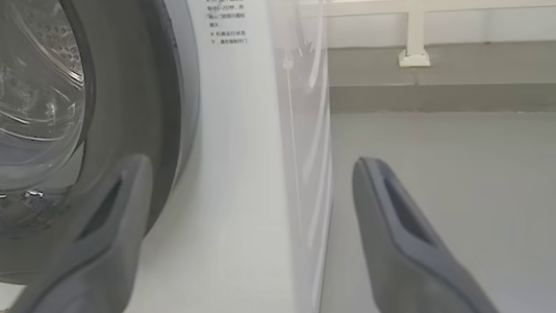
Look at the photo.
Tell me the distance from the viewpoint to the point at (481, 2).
Roughly 45.4 in.

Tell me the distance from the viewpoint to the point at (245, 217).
Roughly 18.6 in.

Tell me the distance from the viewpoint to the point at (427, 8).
Roughly 45.9 in.

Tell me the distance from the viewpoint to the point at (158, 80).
Roughly 13.8 in.

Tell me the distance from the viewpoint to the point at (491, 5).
Roughly 45.6 in.

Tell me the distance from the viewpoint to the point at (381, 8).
Roughly 46.1 in.

